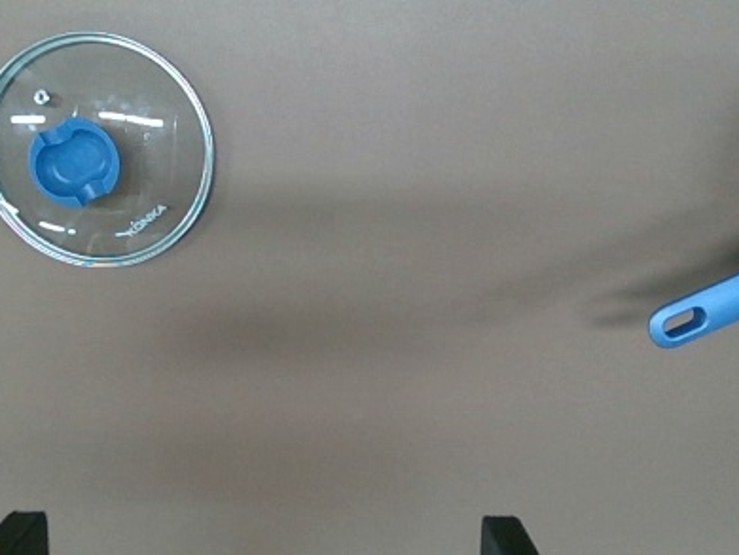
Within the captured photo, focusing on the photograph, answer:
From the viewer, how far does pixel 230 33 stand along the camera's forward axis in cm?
50.6

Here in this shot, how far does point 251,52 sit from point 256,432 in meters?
0.298

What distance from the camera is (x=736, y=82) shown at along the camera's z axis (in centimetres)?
54.2

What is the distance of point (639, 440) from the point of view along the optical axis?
0.619 metres

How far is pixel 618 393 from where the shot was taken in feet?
1.988

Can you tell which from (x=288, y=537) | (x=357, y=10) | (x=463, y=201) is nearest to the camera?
(x=357, y=10)

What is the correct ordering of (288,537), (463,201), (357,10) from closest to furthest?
(357,10) < (463,201) < (288,537)

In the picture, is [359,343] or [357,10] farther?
[359,343]

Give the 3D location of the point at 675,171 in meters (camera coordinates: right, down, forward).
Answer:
(0.226, -0.079, 0.558)

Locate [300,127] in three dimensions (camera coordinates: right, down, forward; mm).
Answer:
(-51, -109, 528)

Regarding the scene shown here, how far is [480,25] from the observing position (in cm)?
51.7

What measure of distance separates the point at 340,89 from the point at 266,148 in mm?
68

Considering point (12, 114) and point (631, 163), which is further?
point (631, 163)

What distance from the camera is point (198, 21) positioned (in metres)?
0.501

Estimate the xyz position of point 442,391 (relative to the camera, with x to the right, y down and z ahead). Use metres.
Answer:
(0.057, 0.090, 0.595)

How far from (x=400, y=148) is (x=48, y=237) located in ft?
0.892

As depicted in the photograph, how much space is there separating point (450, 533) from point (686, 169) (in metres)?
0.348

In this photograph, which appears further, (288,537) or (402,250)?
(288,537)

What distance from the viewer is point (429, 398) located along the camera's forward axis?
596 millimetres

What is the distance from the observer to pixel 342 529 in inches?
24.63

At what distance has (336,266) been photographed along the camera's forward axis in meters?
0.560

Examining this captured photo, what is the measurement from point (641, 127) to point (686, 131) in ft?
0.111

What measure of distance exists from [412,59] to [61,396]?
378 mm
